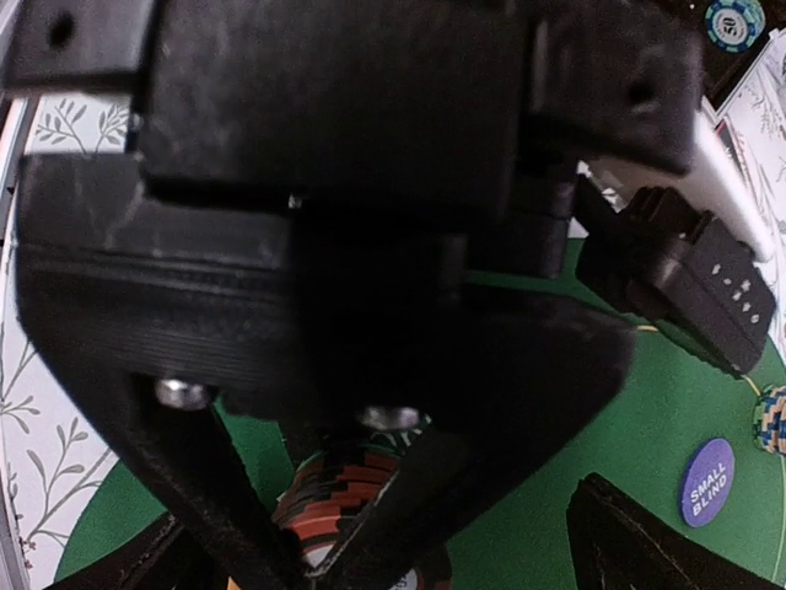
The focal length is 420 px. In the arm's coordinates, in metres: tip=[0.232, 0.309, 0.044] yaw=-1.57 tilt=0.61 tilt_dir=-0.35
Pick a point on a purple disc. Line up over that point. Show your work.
Purple disc: at (708, 478)
Going straight down, the gripper lands at: (400, 506)
Gap right in the picture ≈ 0.165 m
Gap up in the picture ≈ -0.035 m (as if seen from straight overhead; perspective puts the point's pixel above the landing spot)
Picture right, in the arm's axes = (cos(yaw), sin(yaw)) = (cos(-1.57), sin(-1.57)) = (0.001, -1.000)
Picture up, in the arm's axes = (-sin(yaw), cos(yaw)) = (1.000, 0.001)
Move = gap right × picture right + gap up × picture up = 0.165 × (0.001, -1.000) + (-0.035) × (1.000, 0.001) = (-0.035, -0.165) m
New position = tip + move = (0.232, 0.309) + (-0.035, -0.165) = (0.197, 0.144) m
Length of the move = √((-0.035)² + (-0.165)²) = 0.169 m
Already lined up (within 0.02 m)? 0.169 ≥ 0.02, so no
